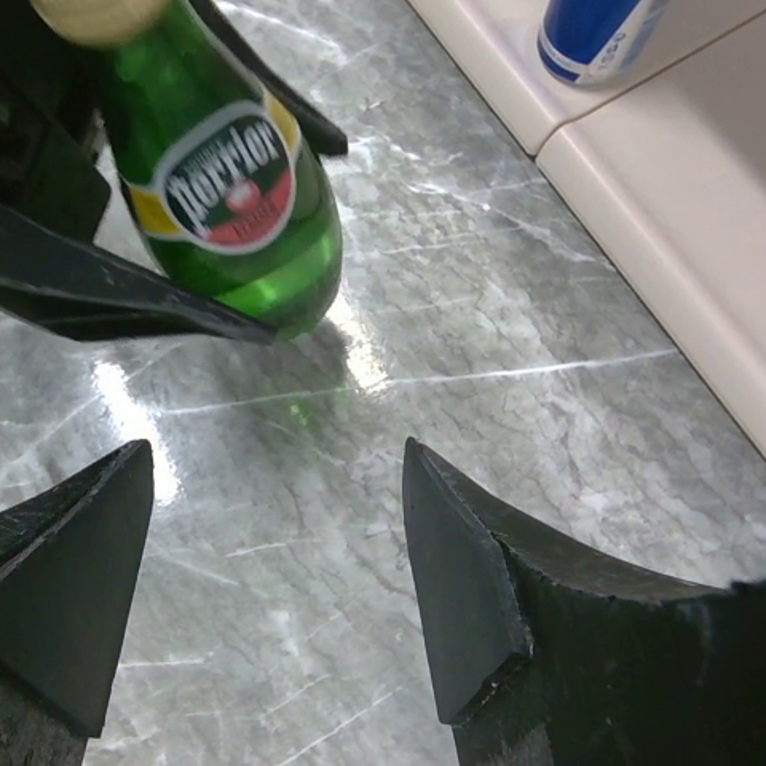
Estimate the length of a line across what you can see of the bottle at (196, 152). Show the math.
Actual size ≈ 5.0 cm
Opposite edges: (122, 187), (286, 111)
Apparent size = √((286 − 122)² + (187 − 111)²) = 181 px
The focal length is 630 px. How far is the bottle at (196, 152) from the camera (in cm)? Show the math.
Distance = focal length × actual size ÷ apparent size = 630 × 5.0 ÷ 181 = 17.4 cm
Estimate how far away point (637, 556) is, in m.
0.299
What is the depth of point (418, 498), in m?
0.124
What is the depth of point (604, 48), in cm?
30.4
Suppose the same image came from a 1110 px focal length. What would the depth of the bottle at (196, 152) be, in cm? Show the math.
Distance = focal length × actual size ÷ apparent size = 1110 × 5.0 ÷ 181 = 30.7 cm
